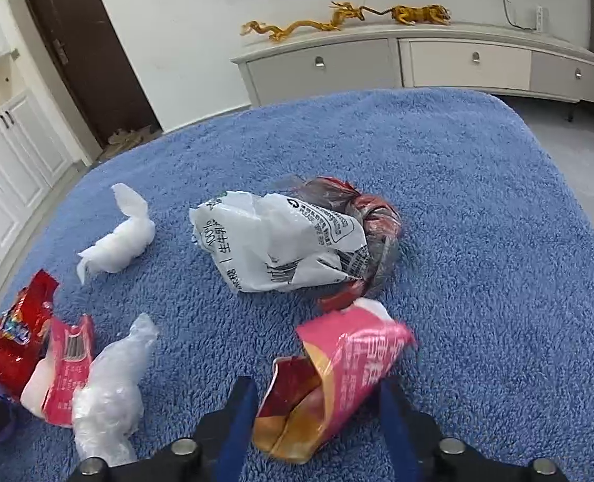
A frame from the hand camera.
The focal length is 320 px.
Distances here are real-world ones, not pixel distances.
the spot at (300, 239) → the spot at (336, 447) length: 8.4 centimeters
distant one of the spot at (513, 96), the spot at (555, 319): the spot at (513, 96)
depth to the spot at (583, 181): 81.9 centimeters
the spot at (188, 272) camera distance: 19.1 centimeters
further back: the spot at (336, 447) or the spot at (243, 37): the spot at (243, 37)
